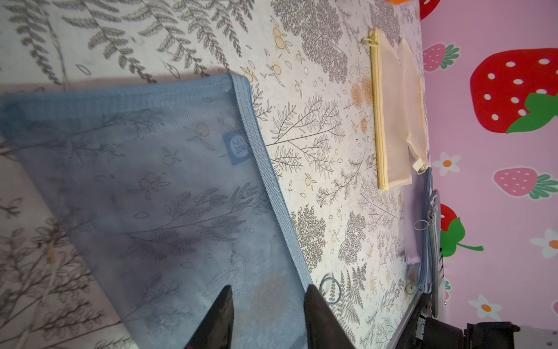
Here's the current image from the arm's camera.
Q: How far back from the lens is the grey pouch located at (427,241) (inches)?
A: About 14.4 inches.
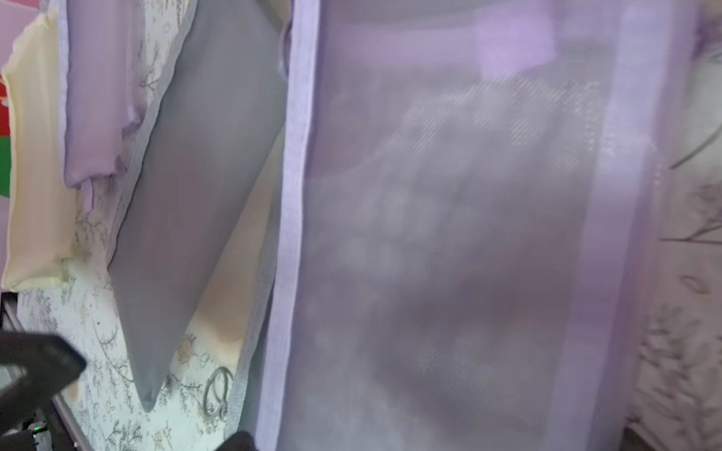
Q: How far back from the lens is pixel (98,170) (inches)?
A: About 12.9 inches.
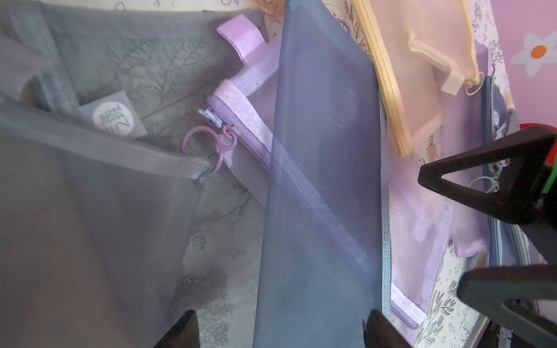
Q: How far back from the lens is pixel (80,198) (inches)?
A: About 4.2 inches.
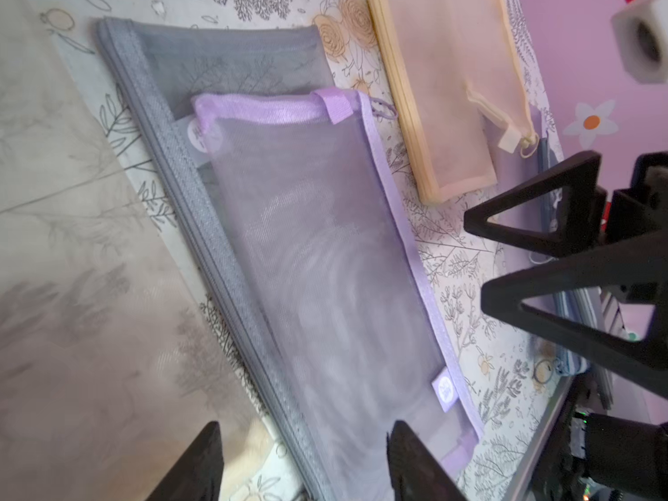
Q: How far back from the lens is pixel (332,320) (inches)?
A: About 6.5 inches.
